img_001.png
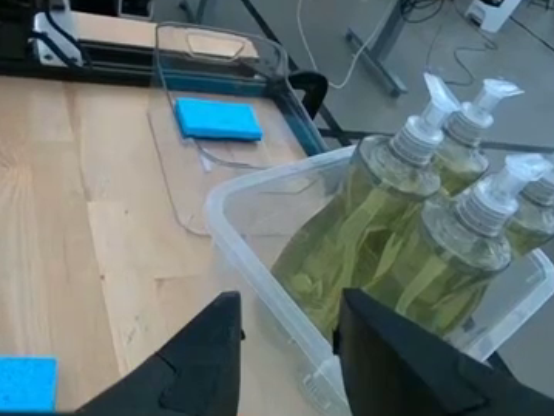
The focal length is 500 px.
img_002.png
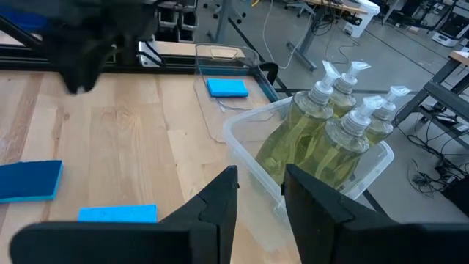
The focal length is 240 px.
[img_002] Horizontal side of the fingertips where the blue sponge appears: left
